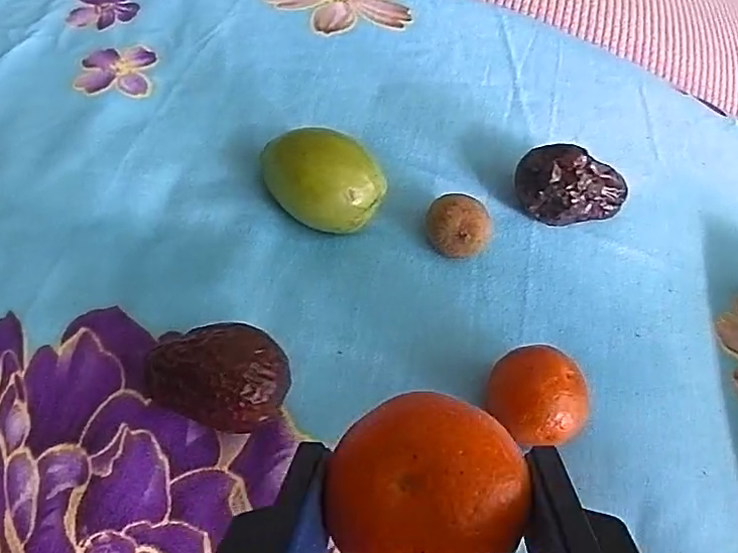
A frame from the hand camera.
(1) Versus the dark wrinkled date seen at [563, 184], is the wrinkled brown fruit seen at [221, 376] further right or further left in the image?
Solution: left
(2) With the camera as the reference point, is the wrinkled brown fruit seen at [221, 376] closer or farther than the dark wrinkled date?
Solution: closer
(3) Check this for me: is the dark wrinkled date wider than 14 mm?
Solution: yep
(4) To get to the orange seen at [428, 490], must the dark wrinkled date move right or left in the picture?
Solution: left
